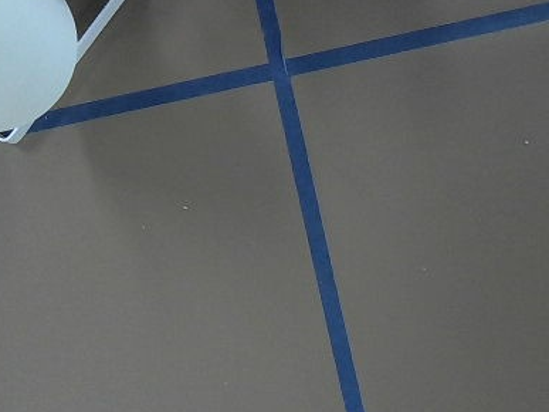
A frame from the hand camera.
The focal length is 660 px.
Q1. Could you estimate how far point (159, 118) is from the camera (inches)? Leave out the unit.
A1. 14.1

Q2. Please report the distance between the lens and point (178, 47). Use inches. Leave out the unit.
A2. 14.2

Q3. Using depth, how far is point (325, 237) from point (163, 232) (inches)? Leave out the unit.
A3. 3.5

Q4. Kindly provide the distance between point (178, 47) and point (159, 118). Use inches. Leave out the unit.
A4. 1.6

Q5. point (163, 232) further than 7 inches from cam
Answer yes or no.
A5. Yes.

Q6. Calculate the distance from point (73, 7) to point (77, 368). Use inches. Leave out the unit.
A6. 7.7

